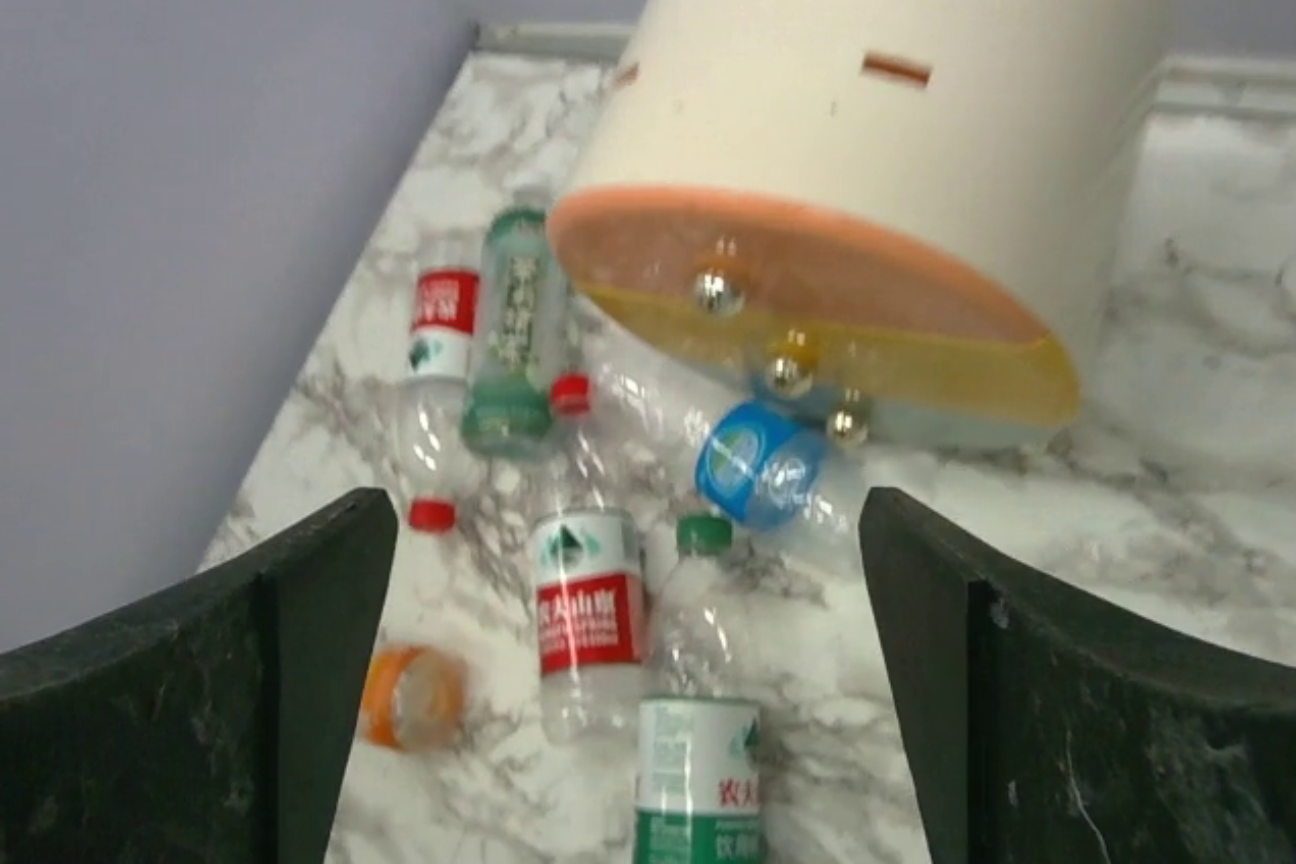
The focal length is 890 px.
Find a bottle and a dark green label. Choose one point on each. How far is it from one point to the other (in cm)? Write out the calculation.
Bottle: pixel (587, 561), depth: about 50.5 cm
Dark green label: pixel (695, 836), depth: about 41.6 cm
Offset across the image: about 12.8 cm
Depth offset = 50.5 - 41.6 = 8.9 cm
Straight-line distance = sqrt(offset across the image^2 + depth offset^2) = sqrt(12.8^2 + 8.9^2) = 15.6 cm
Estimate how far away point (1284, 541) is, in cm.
39.1
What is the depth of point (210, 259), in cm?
76.6
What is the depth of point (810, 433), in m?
0.48
